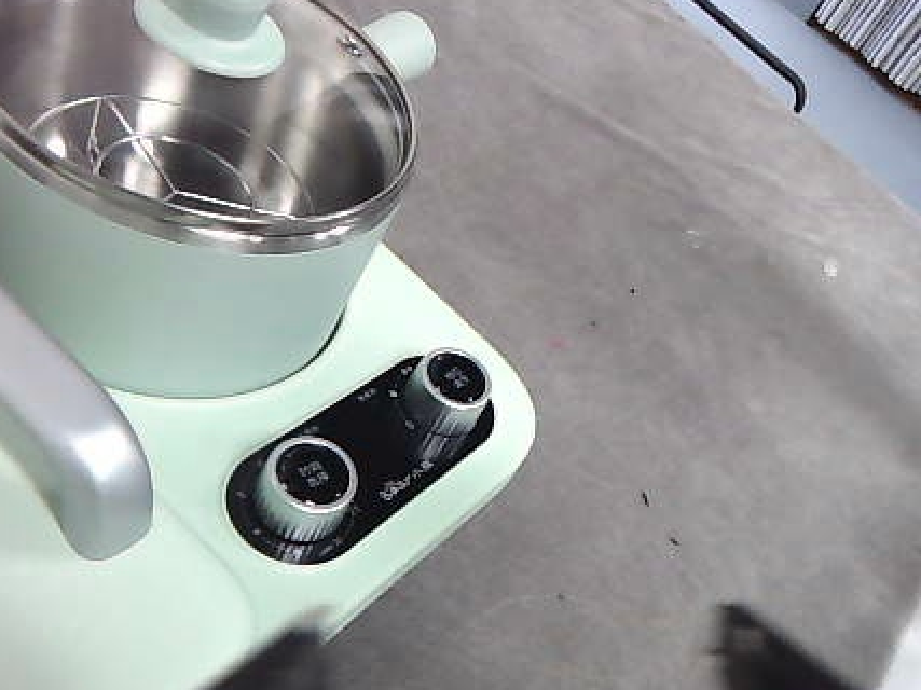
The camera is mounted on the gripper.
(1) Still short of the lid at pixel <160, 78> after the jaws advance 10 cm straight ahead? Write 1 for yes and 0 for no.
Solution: 1
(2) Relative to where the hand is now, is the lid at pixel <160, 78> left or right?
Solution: Left
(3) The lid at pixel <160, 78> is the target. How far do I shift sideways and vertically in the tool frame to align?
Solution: Left 13.3 cm / up 5.7 cm
